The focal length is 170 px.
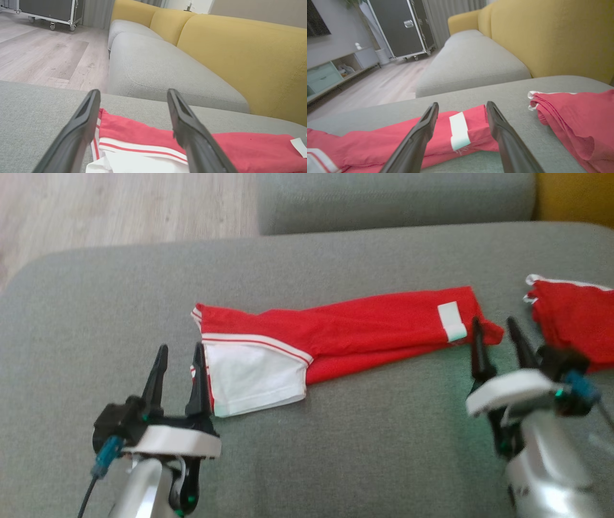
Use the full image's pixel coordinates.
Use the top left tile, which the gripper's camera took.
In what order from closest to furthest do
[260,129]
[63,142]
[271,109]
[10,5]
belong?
[63,142] < [260,129] < [271,109] < [10,5]

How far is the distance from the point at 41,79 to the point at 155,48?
0.76m

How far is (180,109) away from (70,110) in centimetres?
25.8

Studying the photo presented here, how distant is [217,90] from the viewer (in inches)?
28.60

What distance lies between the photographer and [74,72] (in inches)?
49.61

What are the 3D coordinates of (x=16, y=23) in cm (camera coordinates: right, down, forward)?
(-180.6, -83.5, 200.5)

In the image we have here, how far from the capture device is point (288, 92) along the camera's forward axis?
2.323ft

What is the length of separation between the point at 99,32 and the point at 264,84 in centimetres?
277.4

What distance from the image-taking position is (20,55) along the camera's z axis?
123.9 centimetres

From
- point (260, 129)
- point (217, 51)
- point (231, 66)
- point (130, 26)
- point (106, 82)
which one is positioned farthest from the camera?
point (130, 26)

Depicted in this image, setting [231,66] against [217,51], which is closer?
[231,66]

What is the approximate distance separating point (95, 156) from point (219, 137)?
200 mm

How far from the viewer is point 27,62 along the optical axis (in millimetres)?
1160

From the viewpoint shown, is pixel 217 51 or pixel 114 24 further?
pixel 114 24

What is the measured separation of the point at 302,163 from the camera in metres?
0.29

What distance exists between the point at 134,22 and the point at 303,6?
81.78 inches

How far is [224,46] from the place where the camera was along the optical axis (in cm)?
105.1

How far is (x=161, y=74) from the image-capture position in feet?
2.25

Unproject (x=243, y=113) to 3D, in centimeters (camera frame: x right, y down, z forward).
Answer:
(26.0, 7.9, 53.2)

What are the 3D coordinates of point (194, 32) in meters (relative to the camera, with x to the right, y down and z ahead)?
(0.327, -0.436, 1.418)

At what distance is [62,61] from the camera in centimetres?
137.5

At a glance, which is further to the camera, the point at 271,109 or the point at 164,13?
the point at 164,13

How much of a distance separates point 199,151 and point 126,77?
0.59 meters
